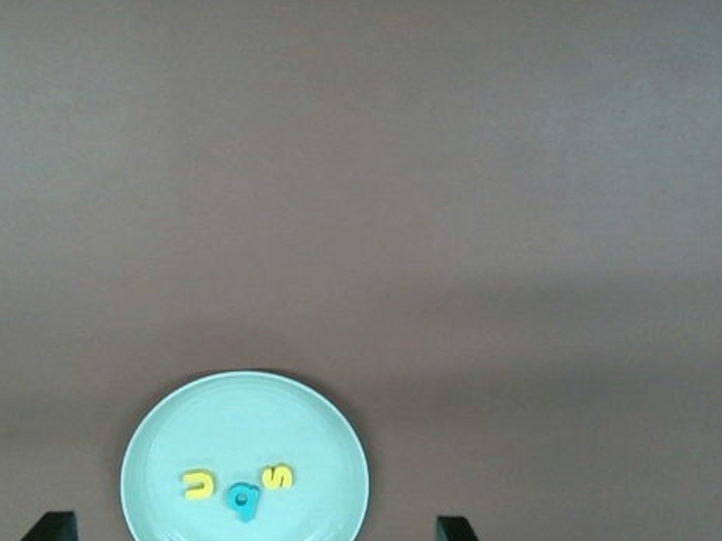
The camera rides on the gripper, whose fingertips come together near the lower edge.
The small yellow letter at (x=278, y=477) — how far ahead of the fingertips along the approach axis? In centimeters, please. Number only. 32.2
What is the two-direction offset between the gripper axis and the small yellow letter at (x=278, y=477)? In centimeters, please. 0.5 left and 11.7 down
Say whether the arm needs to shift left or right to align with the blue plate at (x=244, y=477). left
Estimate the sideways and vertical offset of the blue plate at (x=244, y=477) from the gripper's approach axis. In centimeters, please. 3.4 left and 12.0 down
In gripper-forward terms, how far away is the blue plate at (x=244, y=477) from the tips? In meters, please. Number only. 0.329
